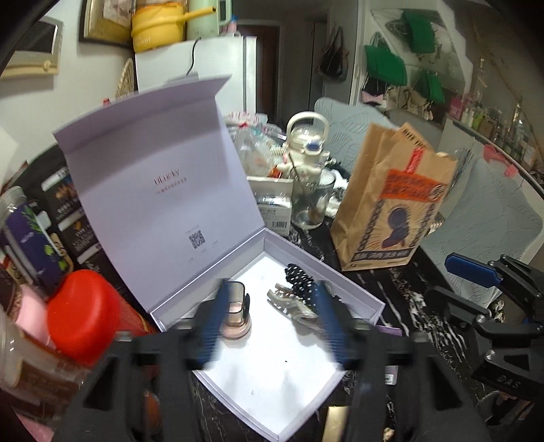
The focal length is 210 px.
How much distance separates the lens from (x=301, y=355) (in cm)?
24.3

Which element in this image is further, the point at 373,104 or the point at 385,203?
the point at 373,104

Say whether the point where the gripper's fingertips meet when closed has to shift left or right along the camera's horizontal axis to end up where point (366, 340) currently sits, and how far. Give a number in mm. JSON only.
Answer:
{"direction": "right", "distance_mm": 36}

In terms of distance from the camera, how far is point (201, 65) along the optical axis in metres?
0.606

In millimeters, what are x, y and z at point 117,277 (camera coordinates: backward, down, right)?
(-218, 63, -205)

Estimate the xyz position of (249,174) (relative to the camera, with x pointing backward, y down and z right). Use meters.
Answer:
(-0.405, -0.110, -0.042)

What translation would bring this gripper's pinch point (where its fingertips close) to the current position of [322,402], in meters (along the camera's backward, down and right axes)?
(-0.025, 0.142, 0.053)

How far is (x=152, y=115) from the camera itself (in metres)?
0.202

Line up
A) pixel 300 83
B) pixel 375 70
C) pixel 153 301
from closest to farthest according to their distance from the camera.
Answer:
pixel 153 301 < pixel 375 70 < pixel 300 83

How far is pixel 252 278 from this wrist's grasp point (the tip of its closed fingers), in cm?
20.8

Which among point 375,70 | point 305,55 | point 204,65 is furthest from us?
point 305,55

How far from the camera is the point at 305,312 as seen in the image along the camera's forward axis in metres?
0.242

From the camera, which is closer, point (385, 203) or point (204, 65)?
point (385, 203)

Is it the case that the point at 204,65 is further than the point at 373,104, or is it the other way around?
the point at 373,104

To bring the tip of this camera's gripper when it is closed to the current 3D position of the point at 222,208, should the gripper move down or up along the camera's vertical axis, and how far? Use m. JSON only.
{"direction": "up", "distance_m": 0.065}

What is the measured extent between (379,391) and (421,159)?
10.56 inches

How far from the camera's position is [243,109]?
2.671 feet

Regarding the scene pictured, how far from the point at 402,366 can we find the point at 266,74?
3991 millimetres

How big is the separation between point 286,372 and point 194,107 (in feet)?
1.232

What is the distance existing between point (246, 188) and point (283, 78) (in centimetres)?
366.2

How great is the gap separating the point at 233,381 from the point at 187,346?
21.2 centimetres

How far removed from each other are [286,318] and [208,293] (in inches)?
4.86

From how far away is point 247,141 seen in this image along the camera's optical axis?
38.8cm

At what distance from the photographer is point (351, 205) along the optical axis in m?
0.314

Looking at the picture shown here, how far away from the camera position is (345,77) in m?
1.518

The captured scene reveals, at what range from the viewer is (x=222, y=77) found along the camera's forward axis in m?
0.210

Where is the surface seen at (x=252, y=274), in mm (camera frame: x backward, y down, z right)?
(-338, 73, -30)
